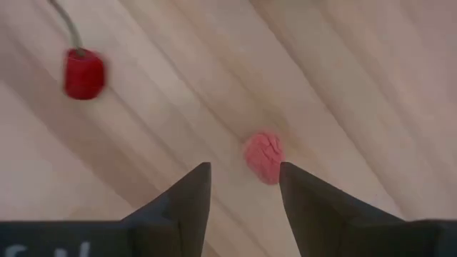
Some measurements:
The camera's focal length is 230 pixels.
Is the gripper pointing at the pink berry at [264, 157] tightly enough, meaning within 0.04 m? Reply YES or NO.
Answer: YES
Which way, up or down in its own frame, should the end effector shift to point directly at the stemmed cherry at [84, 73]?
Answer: Move the gripper up.
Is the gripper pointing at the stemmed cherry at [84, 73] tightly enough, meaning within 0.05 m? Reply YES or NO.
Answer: NO
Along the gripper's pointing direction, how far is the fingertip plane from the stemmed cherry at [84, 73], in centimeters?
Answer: The stemmed cherry at [84, 73] is 3.7 cm ahead.
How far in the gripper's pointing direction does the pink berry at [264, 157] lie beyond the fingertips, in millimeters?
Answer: About 31 mm.
